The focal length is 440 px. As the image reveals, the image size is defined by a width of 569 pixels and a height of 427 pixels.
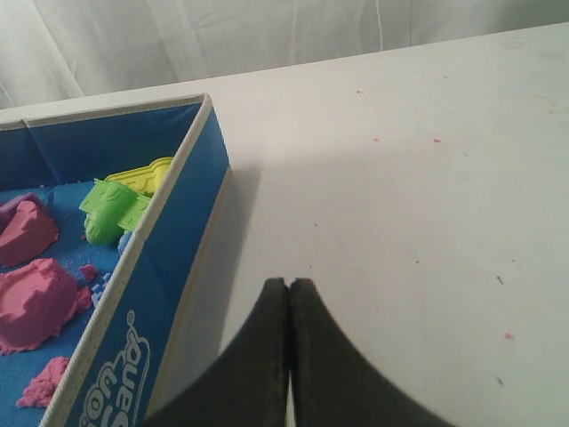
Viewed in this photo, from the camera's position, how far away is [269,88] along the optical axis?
0.613 metres

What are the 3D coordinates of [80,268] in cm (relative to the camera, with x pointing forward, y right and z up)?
(32.6, -15.0, -5.5)

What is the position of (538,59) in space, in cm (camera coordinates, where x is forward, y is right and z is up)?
(54.7, 31.5, 16.6)

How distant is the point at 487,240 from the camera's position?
11.75 inches

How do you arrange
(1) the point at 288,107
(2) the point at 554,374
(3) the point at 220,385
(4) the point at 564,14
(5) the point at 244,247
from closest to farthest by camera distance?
(3) the point at 220,385
(2) the point at 554,374
(5) the point at 244,247
(1) the point at 288,107
(4) the point at 564,14

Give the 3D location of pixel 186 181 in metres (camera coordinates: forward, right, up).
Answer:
(0.311, -0.069, 0.008)

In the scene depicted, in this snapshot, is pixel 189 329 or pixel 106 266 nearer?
pixel 189 329

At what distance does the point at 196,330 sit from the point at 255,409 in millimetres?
223

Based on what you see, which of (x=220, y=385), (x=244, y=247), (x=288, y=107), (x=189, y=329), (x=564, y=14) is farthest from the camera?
(x=564, y=14)

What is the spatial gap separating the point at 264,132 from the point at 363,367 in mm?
430

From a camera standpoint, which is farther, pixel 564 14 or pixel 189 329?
pixel 564 14

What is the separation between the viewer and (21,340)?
10.59 inches

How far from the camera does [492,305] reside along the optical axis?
0.255 metres

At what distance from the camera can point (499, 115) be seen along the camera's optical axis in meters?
0.441

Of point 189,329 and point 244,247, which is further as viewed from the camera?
point 244,247

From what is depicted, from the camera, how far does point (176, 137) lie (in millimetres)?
397

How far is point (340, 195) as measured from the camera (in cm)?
37.0

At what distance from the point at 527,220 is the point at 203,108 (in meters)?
0.256

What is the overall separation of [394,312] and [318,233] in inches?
3.57

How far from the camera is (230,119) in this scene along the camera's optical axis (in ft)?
1.781

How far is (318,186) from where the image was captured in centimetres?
38.6

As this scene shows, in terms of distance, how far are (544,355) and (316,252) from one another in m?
0.147

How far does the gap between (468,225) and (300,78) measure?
38.2cm
